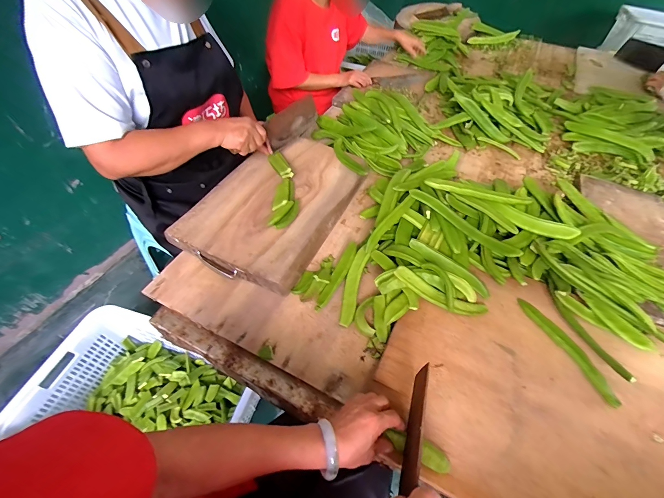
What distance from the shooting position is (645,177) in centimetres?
83.5

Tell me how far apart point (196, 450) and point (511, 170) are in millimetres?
983

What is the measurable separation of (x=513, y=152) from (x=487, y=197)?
412mm

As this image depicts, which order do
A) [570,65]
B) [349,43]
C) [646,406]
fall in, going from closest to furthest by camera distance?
[646,406], [349,43], [570,65]

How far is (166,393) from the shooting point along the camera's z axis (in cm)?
100.0

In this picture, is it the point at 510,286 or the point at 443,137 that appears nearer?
the point at 510,286

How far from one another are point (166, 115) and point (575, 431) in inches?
36.42

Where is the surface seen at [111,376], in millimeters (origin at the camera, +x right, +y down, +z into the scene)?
(-747, 432, 1045)

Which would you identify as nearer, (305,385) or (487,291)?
(305,385)

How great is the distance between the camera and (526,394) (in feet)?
1.642

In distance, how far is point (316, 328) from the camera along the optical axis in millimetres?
590

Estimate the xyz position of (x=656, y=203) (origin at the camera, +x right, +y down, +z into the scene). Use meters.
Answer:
(0.831, -0.116, 0.789)

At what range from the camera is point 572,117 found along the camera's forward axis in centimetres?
104.1

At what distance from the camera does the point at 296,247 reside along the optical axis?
64.9 cm

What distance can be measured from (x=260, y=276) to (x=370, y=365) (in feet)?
0.878

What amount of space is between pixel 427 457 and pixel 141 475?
359 millimetres

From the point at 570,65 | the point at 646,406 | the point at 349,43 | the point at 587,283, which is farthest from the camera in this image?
the point at 570,65

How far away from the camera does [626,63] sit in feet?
4.236

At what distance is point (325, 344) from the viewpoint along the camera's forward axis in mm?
579

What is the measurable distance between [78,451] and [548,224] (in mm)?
808

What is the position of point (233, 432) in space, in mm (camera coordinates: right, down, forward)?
(-115, 214, 358)

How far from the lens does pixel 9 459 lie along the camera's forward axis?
0.260 m

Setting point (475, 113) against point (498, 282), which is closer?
point (498, 282)
